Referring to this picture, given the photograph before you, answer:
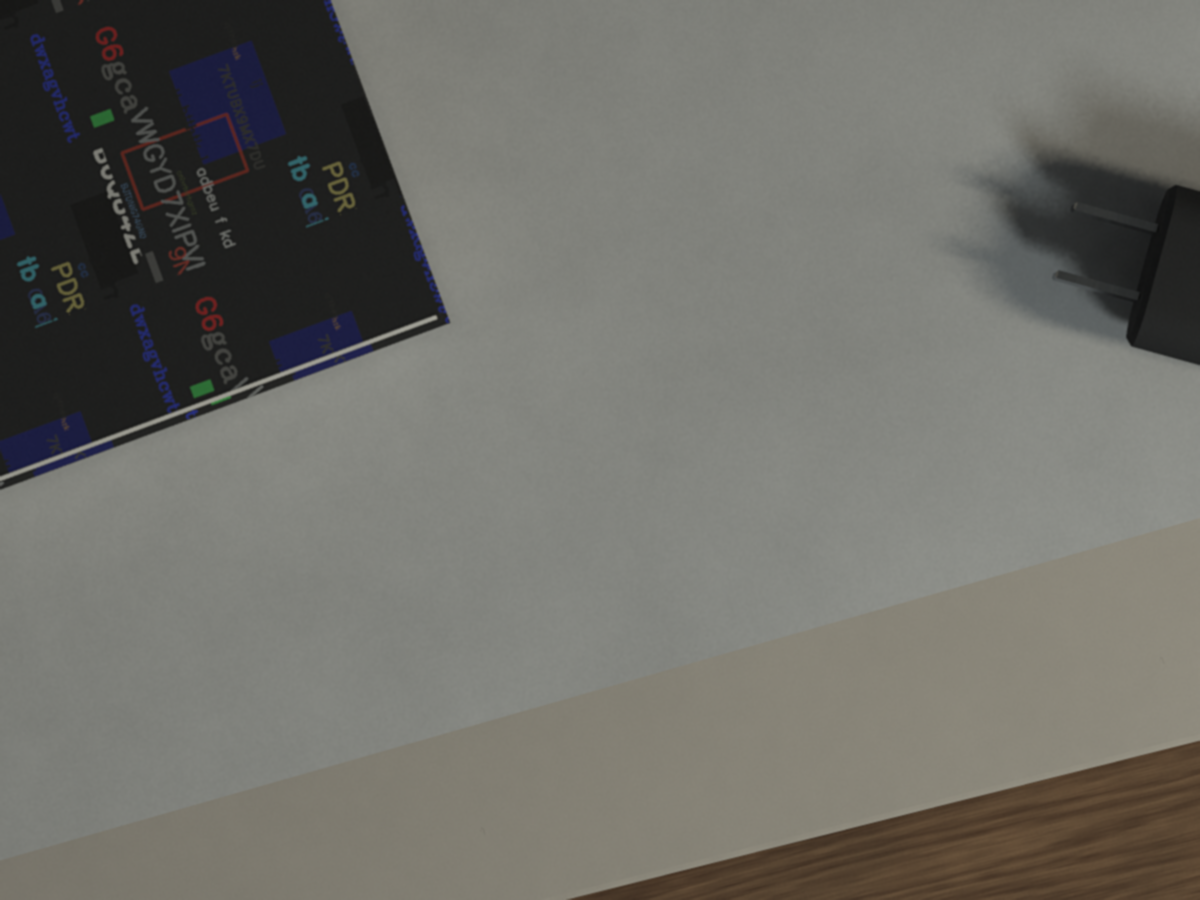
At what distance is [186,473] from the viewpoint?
0.811 meters

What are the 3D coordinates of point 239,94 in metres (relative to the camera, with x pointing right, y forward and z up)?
(-0.063, 0.776, 0.062)

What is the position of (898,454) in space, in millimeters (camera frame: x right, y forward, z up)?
(54, 811, -1)

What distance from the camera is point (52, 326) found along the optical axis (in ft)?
2.544

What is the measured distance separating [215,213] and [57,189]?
1.10 inches

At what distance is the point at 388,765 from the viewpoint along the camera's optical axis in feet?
4.472

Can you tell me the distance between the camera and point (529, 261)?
31.96 inches

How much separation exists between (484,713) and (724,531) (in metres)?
0.055

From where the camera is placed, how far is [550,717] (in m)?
1.363

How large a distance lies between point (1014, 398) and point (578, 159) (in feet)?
0.297

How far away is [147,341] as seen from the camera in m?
0.775

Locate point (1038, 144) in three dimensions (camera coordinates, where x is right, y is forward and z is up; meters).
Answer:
(0.080, 0.812, 0.056)

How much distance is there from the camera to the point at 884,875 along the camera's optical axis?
87.72 inches

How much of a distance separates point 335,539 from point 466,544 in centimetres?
2.4

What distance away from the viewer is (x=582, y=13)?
81.3 centimetres

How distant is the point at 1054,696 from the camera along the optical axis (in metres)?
1.363

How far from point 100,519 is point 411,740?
0.069 m

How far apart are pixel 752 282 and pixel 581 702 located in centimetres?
56.3
